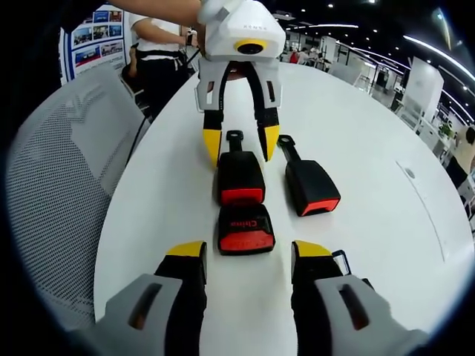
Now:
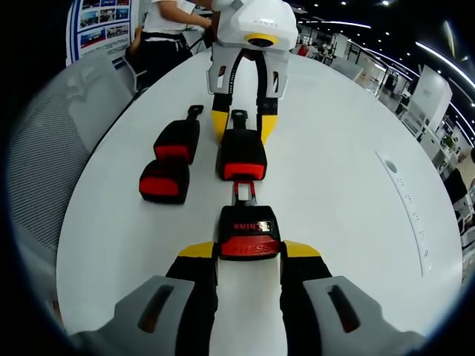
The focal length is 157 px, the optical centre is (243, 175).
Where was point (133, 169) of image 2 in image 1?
[186, 214]
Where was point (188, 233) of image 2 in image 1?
[284, 278]
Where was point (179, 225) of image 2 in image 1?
[272, 272]
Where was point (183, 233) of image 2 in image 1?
[279, 280]
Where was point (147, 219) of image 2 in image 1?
[231, 275]
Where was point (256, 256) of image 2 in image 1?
moved
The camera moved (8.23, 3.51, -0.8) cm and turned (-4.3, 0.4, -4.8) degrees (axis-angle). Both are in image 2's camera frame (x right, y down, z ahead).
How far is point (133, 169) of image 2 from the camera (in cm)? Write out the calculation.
Match in image 1: (186, 214)
Lens distortion: too large to triangulate
Depth by eye ≈ 17.8 cm
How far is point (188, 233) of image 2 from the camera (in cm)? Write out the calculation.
Match in image 1: (284, 278)
Lens distortion: too large to triangulate
Depth by eye ≈ 13.8 cm
